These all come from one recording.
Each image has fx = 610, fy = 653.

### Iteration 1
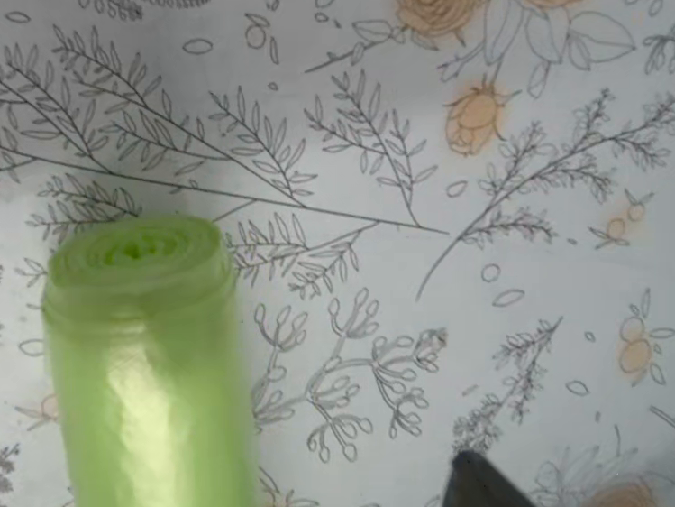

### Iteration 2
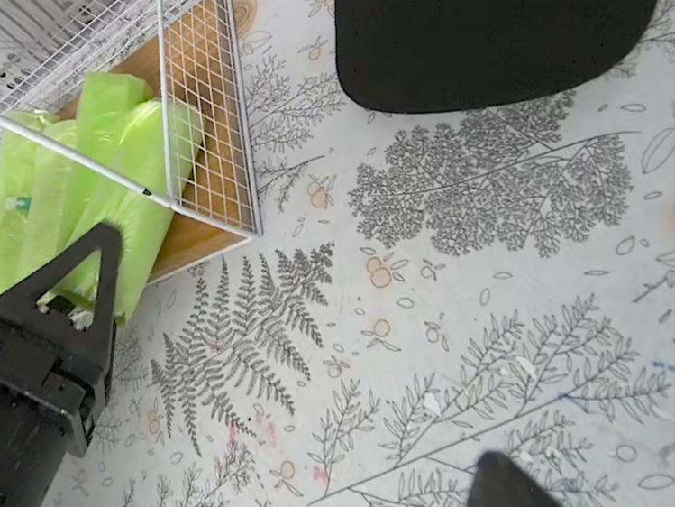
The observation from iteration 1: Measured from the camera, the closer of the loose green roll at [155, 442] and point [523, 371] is the loose green roll at [155, 442].
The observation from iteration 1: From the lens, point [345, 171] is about 18.6 cm away.
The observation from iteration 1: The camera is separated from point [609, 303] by 24.4 cm.
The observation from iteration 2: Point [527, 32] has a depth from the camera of 30.4 cm.
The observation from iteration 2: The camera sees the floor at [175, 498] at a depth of 38.6 cm.
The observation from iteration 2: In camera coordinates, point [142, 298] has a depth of 43.4 cm.
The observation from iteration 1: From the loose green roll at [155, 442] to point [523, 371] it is 14.3 cm.
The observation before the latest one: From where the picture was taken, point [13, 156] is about 14.4 cm away.
